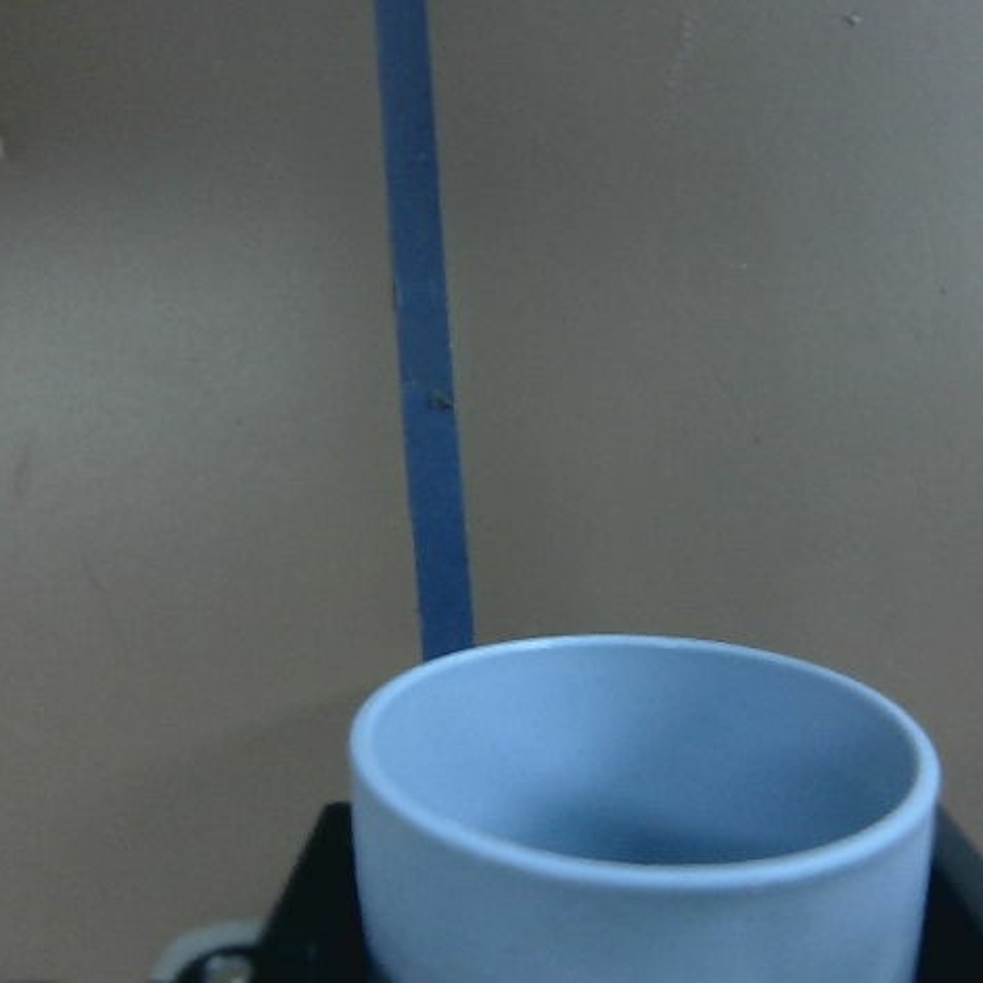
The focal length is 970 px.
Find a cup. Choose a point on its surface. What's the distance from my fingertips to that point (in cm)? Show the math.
Where the fingertips would meet: at (622, 834), depth ~ 16.0 cm
Cup: at (590, 806), depth ~ 17.1 cm
Ahead = object depth - fingertip depth = 17.1 - 16.0 = 1.1 cm
Right of the fingertips ~ -0.5 cm
Down from the fingertips ~ -0.1 cm
Distance = sqrt(ahead**2 + right**2 + down**2) = sqrt(1.1**2 + (-0.5)**2 + (-0.1)**2) = 1.2 cm
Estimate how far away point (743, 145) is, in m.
0.20
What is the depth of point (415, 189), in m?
0.19
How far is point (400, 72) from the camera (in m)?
0.19
